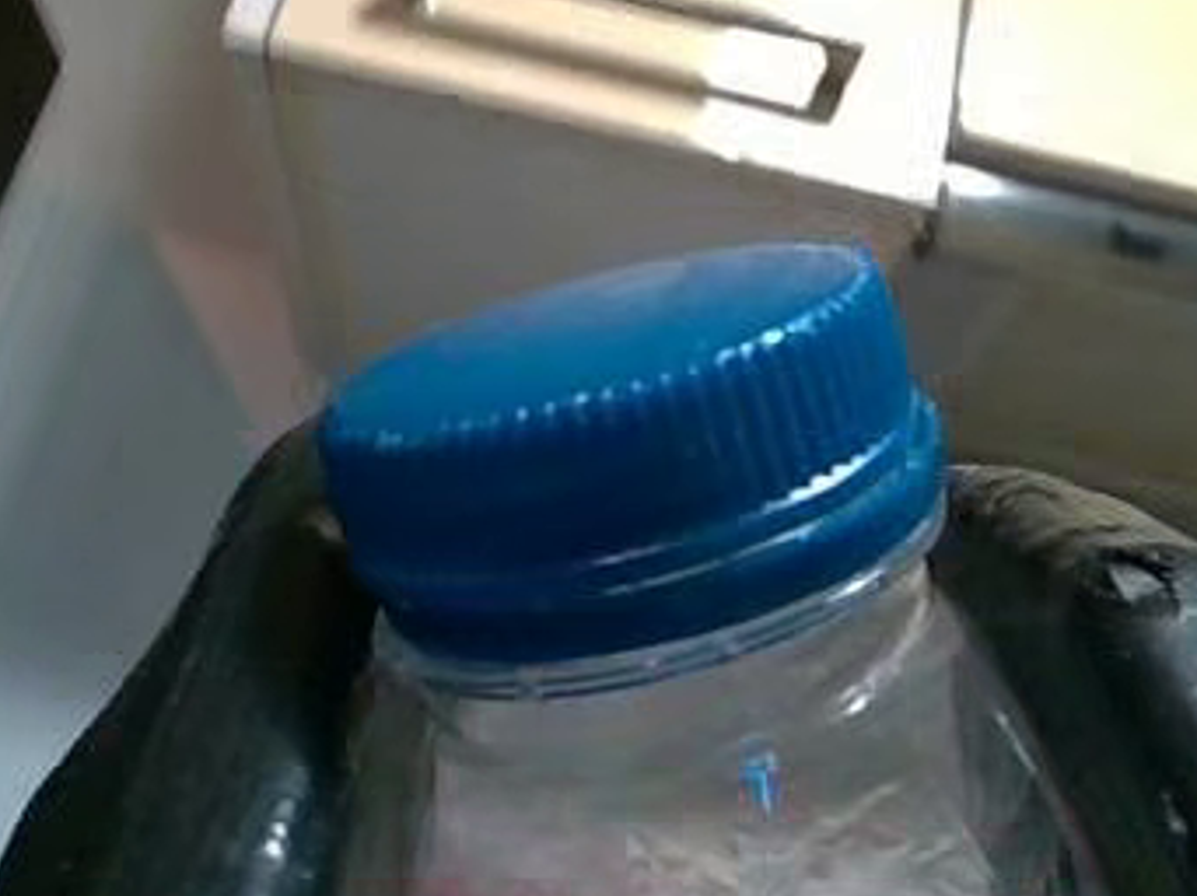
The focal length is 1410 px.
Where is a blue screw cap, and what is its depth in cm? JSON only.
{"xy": [624, 446], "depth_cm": 6.3}
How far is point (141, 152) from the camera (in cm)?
85.1
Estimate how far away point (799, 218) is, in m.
0.574
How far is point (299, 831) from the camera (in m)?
0.060
